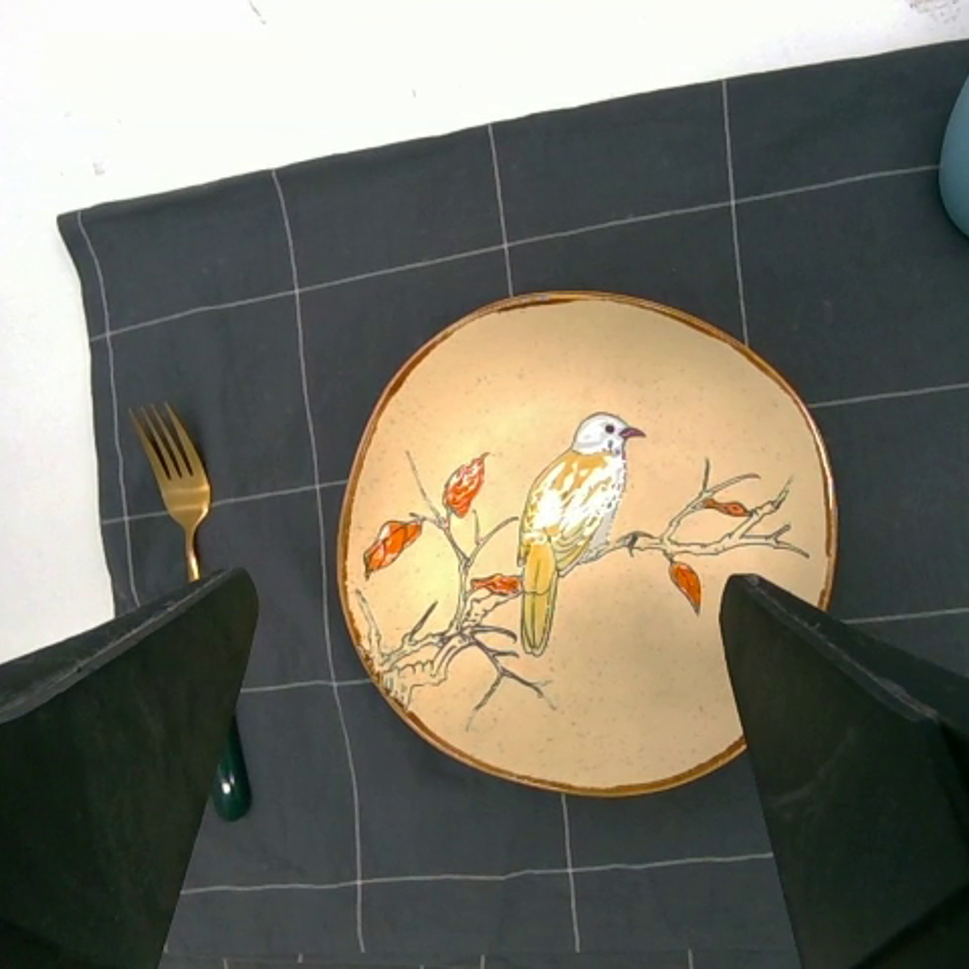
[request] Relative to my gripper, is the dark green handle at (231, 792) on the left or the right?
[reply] Left.
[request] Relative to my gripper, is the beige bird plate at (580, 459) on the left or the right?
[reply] Right.
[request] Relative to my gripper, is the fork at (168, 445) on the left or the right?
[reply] Left.
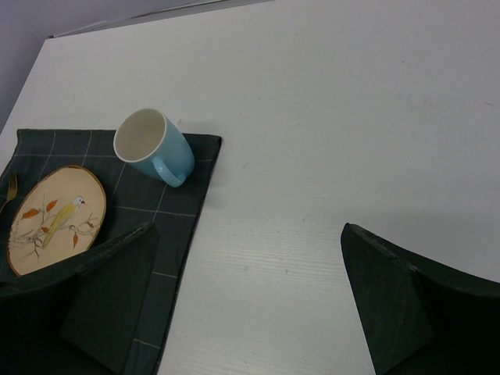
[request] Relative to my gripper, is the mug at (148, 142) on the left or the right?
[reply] Left.
